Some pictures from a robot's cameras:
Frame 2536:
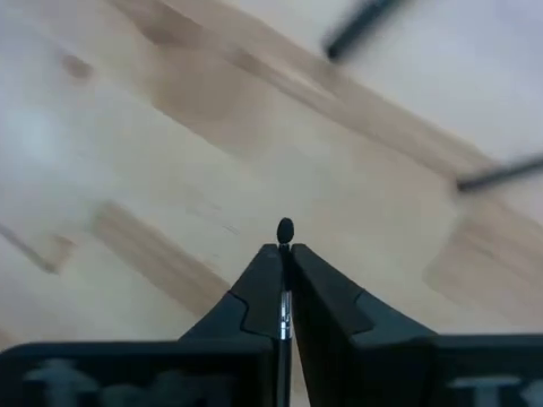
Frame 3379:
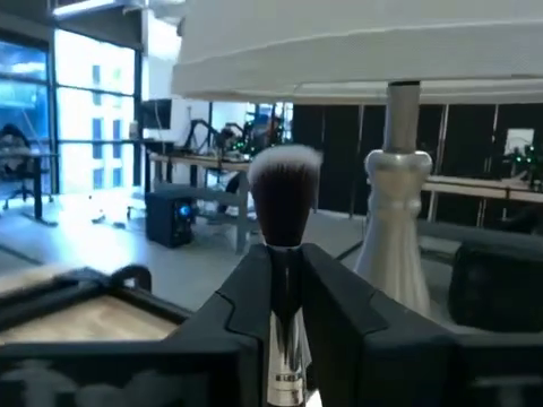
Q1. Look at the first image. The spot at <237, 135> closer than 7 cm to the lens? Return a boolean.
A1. False

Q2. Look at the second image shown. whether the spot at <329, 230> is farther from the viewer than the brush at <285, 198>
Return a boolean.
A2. True

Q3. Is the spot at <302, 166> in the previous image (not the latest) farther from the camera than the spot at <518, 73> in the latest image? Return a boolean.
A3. True

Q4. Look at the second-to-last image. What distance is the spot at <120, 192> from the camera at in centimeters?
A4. 16.6 cm.

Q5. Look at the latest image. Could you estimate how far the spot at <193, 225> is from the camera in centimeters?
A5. 357.2 cm.

